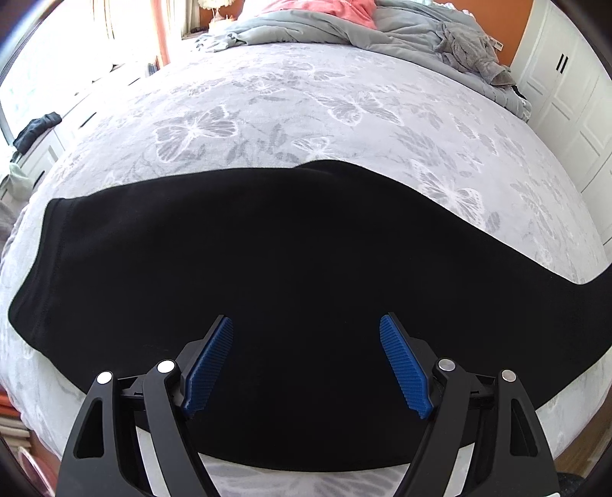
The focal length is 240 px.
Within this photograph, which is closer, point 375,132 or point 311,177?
point 311,177

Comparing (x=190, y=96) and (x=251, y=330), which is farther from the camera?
(x=190, y=96)

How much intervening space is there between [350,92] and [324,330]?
42.5cm

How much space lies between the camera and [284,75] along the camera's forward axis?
38.2 centimetres

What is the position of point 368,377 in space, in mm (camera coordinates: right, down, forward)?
(39, 78, 136)

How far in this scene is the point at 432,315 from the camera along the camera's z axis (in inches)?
6.23

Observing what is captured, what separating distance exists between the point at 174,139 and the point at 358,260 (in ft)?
0.898

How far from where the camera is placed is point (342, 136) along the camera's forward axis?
0.274 metres

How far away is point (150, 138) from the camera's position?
0.250 m

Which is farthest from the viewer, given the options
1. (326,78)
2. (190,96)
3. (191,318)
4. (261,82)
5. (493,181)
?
(326,78)

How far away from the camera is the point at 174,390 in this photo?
2.38 inches

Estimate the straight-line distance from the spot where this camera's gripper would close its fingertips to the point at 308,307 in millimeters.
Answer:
20

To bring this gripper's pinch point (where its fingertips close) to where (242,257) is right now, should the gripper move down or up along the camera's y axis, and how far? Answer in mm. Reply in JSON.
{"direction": "up", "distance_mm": 35}

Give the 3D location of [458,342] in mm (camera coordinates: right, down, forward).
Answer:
(119, 68, 151)

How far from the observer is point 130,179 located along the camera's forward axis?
209mm

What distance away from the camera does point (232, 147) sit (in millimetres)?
242

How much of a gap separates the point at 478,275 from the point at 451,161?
0.202m

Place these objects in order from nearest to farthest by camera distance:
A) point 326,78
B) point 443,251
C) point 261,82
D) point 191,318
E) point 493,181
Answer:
point 191,318 < point 443,251 < point 493,181 < point 261,82 < point 326,78

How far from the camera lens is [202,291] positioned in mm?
146

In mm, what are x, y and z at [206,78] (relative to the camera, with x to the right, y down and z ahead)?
(-218, -387, 369)

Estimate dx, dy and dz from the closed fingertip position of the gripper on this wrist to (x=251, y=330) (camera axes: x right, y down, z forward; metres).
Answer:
(-0.035, 0.011, 0.010)

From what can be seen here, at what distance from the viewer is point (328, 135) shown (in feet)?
0.890

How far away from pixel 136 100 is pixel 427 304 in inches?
24.33

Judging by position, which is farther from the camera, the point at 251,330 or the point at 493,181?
the point at 493,181

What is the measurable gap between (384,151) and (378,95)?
0.221m

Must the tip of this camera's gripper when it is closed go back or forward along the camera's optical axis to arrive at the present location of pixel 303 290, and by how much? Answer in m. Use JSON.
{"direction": "forward", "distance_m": 0.024}

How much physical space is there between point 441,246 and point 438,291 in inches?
1.69
